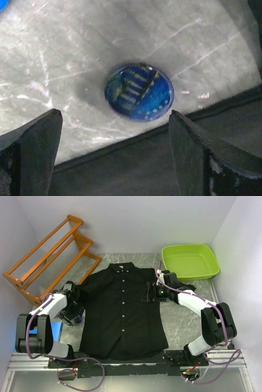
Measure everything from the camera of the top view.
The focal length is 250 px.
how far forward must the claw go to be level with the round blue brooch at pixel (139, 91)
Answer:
0.5in from the fingertips.
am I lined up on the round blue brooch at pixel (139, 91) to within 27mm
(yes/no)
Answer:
yes
